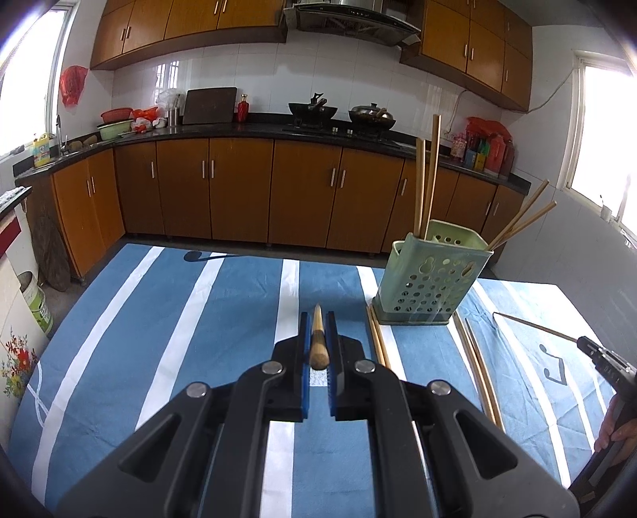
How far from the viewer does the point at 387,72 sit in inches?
56.63

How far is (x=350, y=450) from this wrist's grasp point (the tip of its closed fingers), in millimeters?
163

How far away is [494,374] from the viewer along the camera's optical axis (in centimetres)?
26.4

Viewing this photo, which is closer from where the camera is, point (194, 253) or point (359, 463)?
point (359, 463)

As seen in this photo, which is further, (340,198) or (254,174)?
(340,198)

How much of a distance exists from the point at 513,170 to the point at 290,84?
78.09 inches

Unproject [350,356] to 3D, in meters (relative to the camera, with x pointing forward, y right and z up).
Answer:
(0.087, 0.012, -0.036)

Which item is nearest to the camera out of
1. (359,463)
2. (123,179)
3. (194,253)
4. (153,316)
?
(359,463)

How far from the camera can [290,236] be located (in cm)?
157.3

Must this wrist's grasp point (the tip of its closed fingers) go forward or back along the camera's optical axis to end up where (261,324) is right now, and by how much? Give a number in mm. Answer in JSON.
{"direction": "forward", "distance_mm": 177}

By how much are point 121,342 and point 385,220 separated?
5.022 ft

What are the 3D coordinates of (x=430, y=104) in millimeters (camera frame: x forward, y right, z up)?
(1572, 936, 1290)

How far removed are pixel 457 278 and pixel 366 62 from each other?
74.91 inches

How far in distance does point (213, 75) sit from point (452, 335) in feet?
7.043

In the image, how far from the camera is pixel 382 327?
1.098 feet

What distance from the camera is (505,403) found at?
22.0cm

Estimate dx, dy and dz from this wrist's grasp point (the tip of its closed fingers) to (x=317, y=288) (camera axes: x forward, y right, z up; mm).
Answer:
(254, -1, -10)

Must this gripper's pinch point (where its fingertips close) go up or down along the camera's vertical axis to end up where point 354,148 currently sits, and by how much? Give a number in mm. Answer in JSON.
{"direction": "up", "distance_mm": 663}

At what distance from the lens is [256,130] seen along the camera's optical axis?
47.55 inches

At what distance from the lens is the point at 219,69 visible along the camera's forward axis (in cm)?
135.9

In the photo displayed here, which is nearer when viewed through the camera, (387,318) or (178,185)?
(387,318)

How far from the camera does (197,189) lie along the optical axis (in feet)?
4.393

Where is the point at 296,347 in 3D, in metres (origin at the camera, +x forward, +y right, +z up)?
(0.092, -0.008, -0.034)

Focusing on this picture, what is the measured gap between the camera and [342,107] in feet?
5.272

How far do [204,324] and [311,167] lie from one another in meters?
1.205

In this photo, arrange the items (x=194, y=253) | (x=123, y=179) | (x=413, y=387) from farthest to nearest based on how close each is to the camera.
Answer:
(x=123, y=179), (x=194, y=253), (x=413, y=387)

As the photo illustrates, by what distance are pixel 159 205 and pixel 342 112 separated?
1497mm
